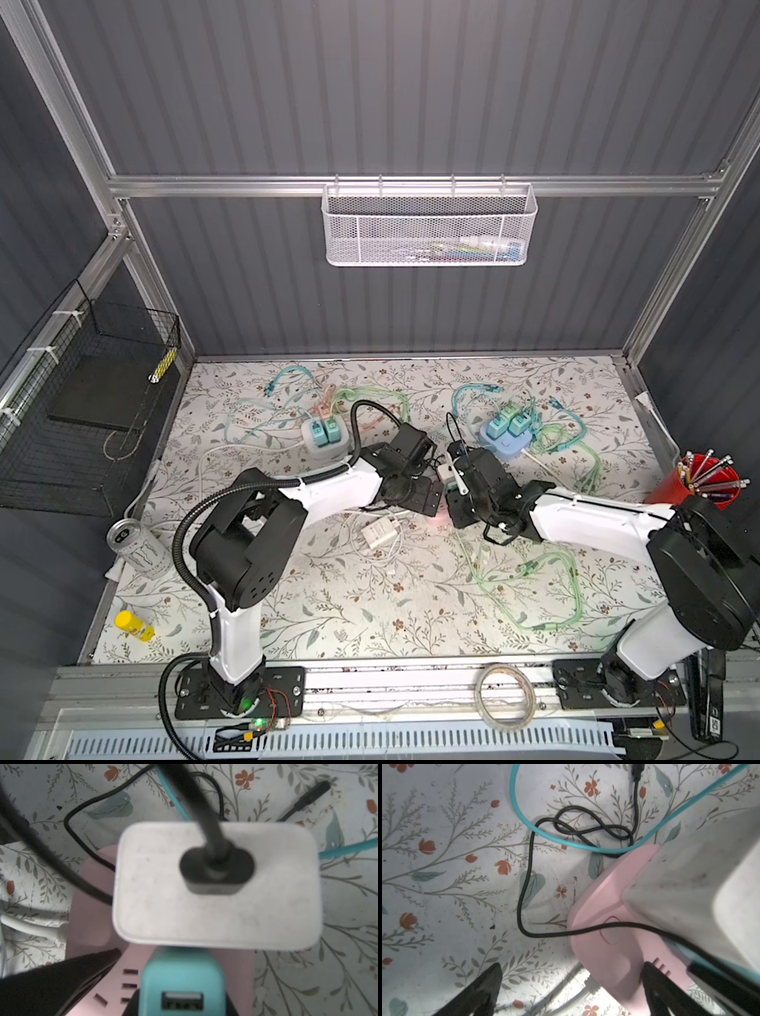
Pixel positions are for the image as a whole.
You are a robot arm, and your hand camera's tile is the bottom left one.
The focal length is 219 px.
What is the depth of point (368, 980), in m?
0.129
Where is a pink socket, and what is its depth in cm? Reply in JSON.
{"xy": [92, 929], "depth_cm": 11.6}
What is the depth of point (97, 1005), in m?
0.109
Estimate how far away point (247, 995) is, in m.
0.105
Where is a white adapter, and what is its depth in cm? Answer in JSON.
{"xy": [161, 896], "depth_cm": 5.9}
